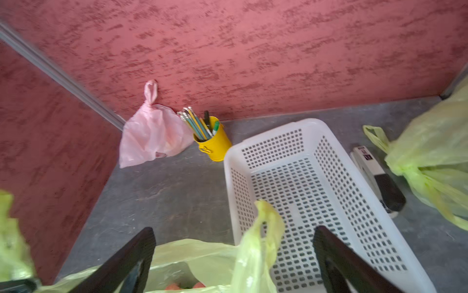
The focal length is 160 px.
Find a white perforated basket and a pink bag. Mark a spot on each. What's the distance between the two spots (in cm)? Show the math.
White perforated basket: pixel (291, 167), depth ~ 46.9 cm
Pink bag: pixel (156, 135), depth ~ 54.5 cm
Difference across the image ~ 42.8 cm
Depth difference = 54.5 - 46.9 = 7.6 cm
Total distance = sqrt(difference across the image**2 + depth difference**2) = sqrt(42.8**2 + 7.6**2) = 43.5 cm
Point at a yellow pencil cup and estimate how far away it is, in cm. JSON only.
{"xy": [217, 145], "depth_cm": 50.9}
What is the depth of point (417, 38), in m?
0.359
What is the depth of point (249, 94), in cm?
55.4
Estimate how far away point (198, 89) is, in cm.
57.5
